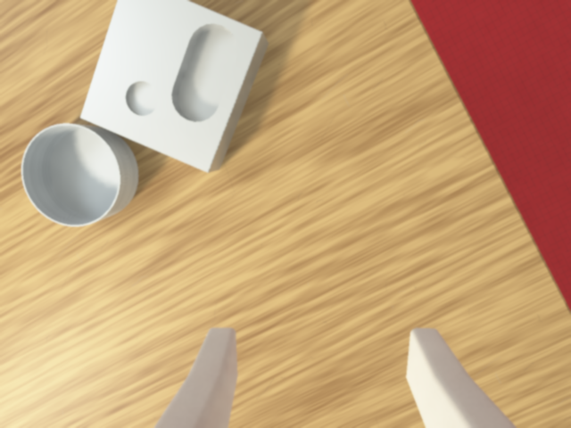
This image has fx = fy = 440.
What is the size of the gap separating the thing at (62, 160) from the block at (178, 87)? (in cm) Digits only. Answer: 0.5
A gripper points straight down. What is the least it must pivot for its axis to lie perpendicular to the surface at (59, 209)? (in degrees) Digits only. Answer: 89
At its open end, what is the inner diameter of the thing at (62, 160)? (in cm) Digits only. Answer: 7.7
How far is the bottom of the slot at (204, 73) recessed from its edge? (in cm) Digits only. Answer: 1.5
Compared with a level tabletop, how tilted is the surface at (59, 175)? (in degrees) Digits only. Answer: 0
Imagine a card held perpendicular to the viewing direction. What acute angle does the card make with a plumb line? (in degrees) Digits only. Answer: 79
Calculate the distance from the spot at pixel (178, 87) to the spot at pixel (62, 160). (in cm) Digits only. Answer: 12.7
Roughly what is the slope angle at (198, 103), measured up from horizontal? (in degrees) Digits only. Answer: 0
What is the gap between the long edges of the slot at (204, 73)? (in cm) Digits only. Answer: 3.6
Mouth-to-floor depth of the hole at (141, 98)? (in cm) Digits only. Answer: 0.6
